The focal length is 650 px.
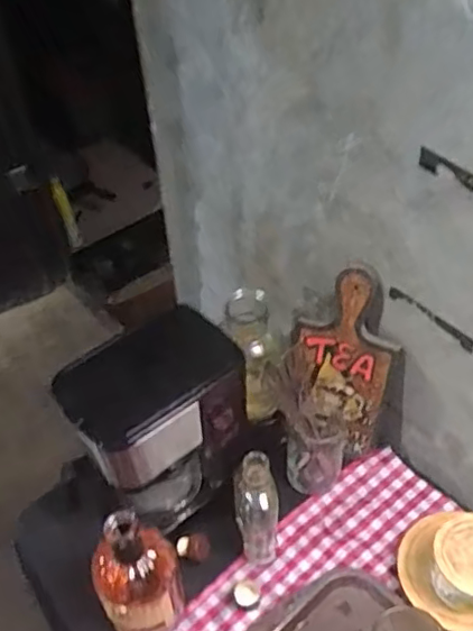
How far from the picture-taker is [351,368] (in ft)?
2.850

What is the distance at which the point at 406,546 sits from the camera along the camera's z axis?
812 mm

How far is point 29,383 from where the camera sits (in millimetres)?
2073

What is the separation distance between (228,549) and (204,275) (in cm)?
53.6

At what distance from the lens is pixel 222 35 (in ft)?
2.780

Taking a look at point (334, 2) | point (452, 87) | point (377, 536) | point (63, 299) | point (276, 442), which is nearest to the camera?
point (452, 87)

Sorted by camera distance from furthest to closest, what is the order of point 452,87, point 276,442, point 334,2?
1. point 276,442
2. point 334,2
3. point 452,87

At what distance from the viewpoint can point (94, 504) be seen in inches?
34.98

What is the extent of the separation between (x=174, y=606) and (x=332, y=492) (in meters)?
0.270

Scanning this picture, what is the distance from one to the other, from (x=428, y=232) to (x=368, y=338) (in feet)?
0.614

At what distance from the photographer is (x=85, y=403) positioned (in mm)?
750

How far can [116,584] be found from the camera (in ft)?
2.265

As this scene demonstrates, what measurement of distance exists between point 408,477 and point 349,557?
0.157 m

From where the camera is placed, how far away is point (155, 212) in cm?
278.5

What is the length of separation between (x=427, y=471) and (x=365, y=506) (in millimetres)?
121

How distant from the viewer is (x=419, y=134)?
2.208 ft

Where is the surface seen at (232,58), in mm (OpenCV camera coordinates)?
(-4, -319, 860)

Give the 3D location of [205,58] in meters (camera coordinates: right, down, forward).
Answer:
(-0.040, -0.337, 0.911)

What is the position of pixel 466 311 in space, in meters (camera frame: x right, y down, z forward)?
(0.256, -0.003, 0.714)

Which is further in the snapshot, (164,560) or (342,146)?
(342,146)

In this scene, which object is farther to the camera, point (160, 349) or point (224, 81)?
point (224, 81)

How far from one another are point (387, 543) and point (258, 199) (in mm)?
510

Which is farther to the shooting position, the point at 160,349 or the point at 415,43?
the point at 160,349
